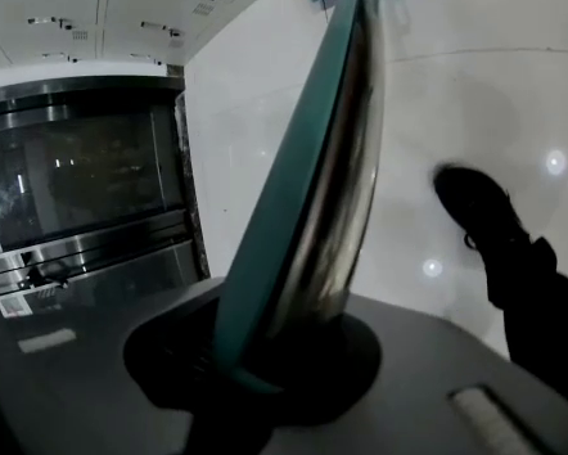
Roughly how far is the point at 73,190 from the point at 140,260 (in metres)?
0.548

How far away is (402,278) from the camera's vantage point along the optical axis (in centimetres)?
45.0

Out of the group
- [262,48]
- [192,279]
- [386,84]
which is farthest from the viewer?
[192,279]

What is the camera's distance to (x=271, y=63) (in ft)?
1.503

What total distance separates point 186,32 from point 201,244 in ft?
3.801

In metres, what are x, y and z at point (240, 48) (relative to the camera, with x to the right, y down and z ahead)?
(-0.136, -0.638, 0.498)

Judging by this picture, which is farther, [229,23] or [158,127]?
[158,127]

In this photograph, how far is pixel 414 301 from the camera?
445 mm

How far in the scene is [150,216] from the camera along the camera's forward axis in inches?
38.65

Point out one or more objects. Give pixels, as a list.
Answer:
- dark shoe (476, 208)

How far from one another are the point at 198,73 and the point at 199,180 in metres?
0.560

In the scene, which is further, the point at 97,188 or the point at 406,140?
the point at 97,188

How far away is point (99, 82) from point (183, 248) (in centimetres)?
106.4

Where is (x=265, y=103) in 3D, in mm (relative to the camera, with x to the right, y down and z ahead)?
(-50, -387, 527)

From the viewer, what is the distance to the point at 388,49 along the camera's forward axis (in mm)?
282

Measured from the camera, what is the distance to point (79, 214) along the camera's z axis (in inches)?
27.28

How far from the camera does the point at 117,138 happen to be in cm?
73.0

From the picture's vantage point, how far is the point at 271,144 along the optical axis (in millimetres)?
568
